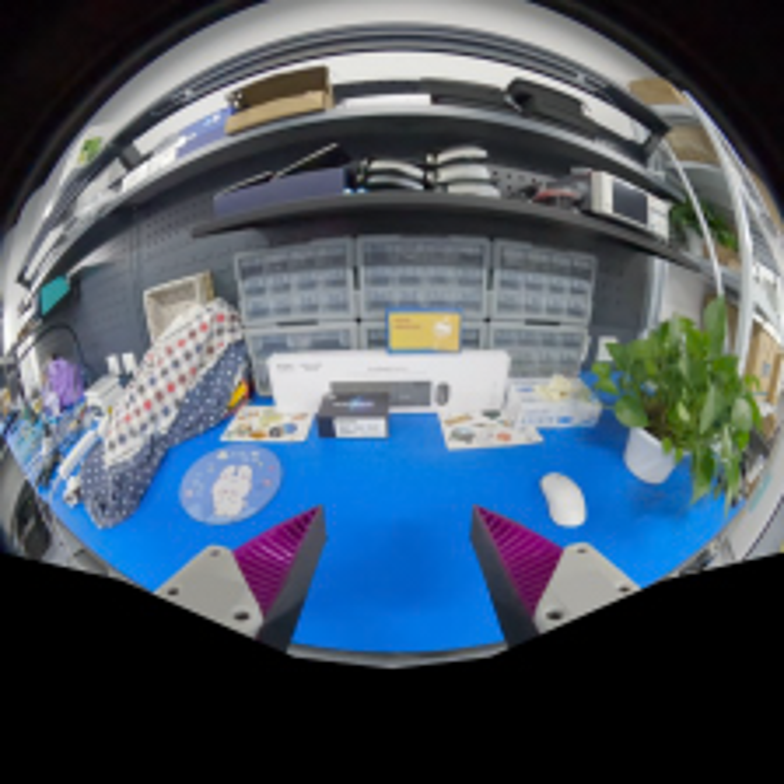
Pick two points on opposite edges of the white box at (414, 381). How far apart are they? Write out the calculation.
Real size ≈ 52.8 cm
Endpoints: (271, 381), (505, 381)
Apparent size = 505 - 271 = 234 px
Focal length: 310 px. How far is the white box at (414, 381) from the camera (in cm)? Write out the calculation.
Distance = focal length × real size / apparent size = 310 × 52.8 / 234 = 69.9 cm
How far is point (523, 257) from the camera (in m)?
0.580
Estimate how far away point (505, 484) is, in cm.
47.7
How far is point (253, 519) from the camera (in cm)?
41.8
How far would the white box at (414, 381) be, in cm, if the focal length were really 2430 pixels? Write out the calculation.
Distance = focal length × real size / apparent size = 2430 × 52.8 / 234 = 548.3 cm
